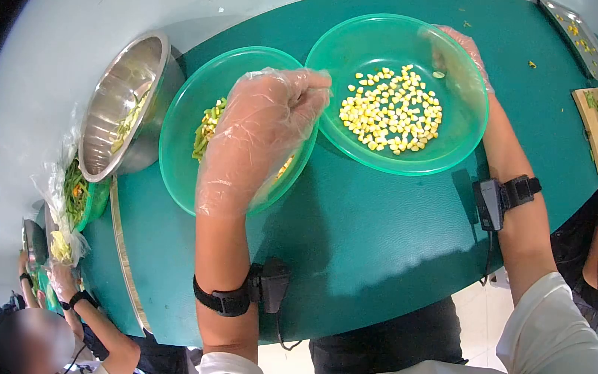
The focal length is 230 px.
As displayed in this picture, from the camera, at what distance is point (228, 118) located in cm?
16.8

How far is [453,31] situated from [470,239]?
316 mm

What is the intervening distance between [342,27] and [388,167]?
8.09 inches

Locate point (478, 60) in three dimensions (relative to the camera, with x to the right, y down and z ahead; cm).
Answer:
(24.8, -18.4, 21.0)

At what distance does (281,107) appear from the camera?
167mm

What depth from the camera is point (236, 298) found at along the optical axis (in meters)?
0.204

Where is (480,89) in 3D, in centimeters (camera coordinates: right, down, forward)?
(23.3, -13.2, 20.9)

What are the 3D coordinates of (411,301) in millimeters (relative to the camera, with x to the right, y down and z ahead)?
(156, 162, 266)

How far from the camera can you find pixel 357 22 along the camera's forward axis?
25.1 centimetres

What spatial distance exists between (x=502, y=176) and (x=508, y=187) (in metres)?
0.019

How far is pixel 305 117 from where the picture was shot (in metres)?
0.191

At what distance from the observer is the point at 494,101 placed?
21.6 centimetres

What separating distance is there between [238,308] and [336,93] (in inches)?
11.69

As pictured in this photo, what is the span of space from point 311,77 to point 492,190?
256 mm

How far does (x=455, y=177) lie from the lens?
0.890ft

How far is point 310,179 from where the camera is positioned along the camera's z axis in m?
0.309

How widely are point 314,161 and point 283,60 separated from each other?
5.71 inches

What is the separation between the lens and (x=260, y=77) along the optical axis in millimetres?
163
